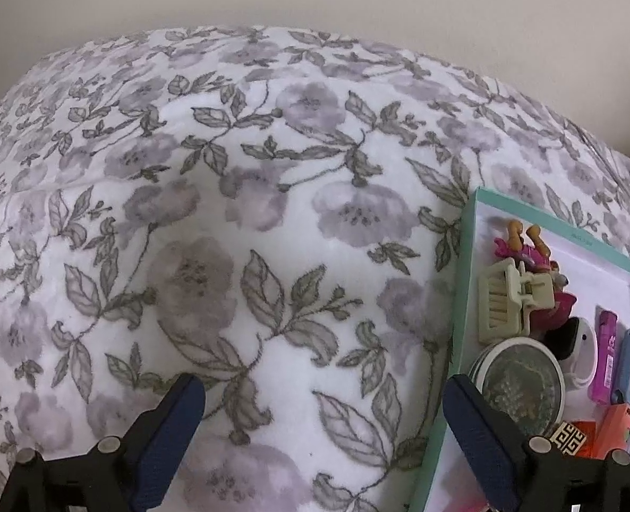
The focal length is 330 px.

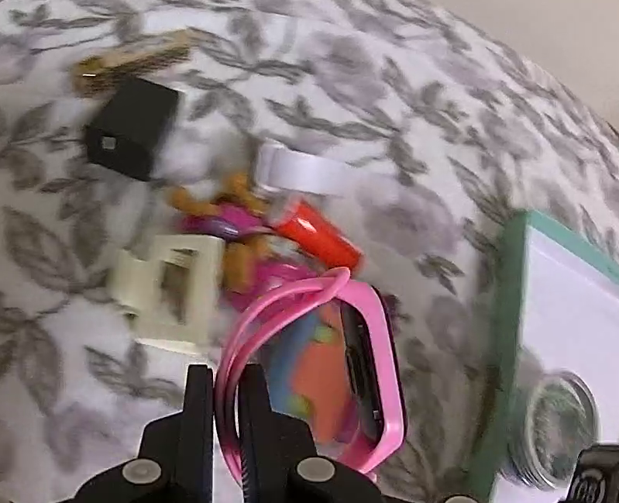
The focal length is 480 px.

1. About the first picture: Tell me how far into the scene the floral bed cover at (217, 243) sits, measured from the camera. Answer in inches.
Approximately 8.7 inches.
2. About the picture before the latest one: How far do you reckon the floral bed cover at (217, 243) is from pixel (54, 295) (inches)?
The distance is about 5.7 inches.
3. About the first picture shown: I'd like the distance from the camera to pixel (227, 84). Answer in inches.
Roughly 12.3 inches.
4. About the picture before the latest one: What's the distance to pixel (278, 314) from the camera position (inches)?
About 7.8 inches from the camera.
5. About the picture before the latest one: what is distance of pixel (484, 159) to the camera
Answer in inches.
10.7 inches or so.
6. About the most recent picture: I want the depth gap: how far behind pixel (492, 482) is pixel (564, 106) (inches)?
It's 9.5 inches deeper.
